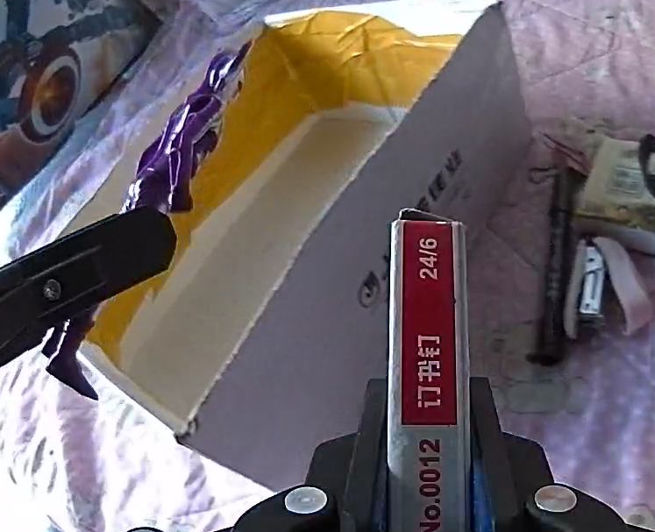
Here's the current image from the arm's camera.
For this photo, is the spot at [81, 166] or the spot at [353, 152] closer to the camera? spot at [353, 152]
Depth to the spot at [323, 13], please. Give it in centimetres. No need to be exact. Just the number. 40
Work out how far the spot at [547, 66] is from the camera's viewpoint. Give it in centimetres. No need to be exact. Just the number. 43
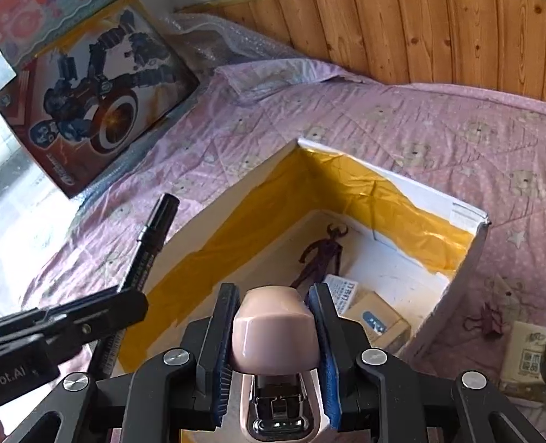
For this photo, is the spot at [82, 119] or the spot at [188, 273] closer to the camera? spot at [188, 273]
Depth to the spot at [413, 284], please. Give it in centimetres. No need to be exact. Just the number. 34
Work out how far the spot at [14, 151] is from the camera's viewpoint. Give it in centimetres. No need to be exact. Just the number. 347
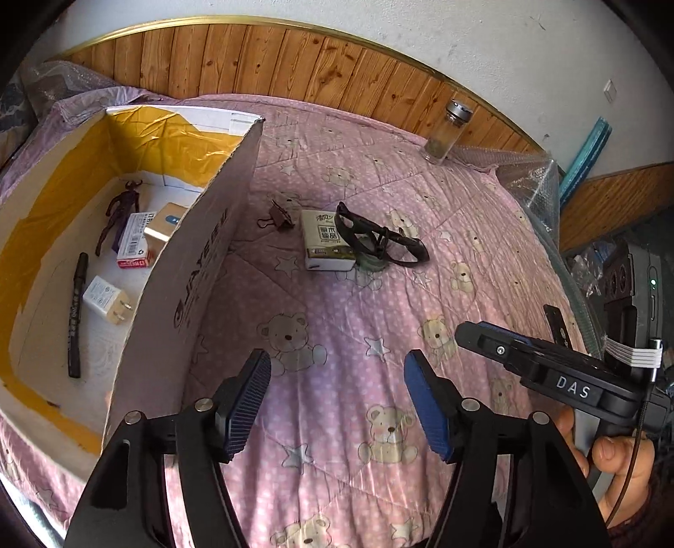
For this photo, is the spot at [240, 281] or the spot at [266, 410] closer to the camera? spot at [266, 410]
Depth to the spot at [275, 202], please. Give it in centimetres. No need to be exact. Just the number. 31
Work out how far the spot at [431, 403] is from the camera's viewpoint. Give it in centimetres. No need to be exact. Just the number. 8
